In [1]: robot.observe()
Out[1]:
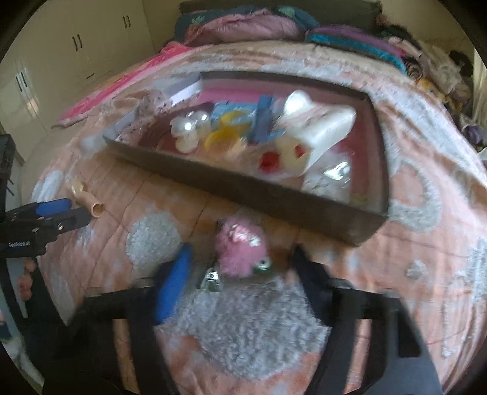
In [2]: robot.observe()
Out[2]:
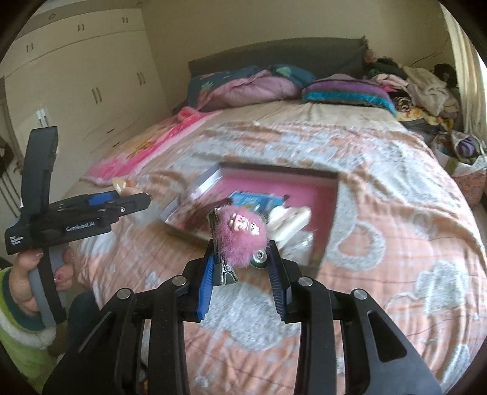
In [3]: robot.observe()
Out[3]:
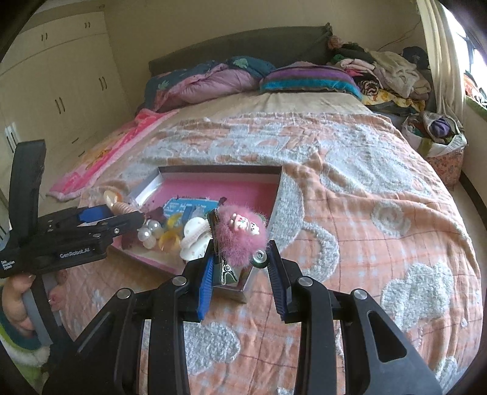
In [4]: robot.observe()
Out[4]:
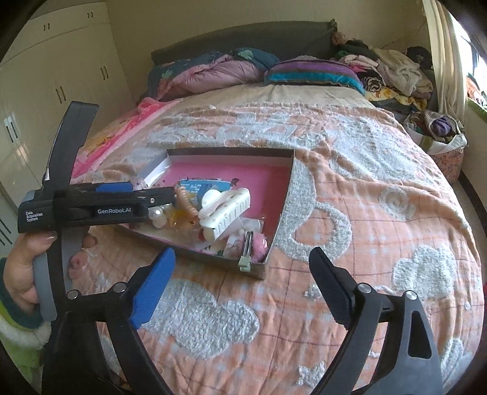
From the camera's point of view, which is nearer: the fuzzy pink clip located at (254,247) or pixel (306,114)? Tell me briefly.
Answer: the fuzzy pink clip located at (254,247)
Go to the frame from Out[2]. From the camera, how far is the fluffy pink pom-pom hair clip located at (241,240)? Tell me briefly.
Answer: I'd estimate 103 millimetres.
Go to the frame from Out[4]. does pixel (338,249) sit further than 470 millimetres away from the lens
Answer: Nope.
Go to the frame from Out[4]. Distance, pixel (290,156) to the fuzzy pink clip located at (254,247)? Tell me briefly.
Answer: Somewhere around 208 millimetres.
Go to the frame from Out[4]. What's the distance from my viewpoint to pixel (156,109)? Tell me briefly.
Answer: About 955 millimetres from the camera.
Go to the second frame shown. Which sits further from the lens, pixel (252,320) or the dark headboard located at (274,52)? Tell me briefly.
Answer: The dark headboard located at (274,52) is the farther one.
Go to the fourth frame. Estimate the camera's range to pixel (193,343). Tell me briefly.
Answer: About 158 millimetres from the camera.
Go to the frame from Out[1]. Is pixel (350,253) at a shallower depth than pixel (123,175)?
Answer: Yep.
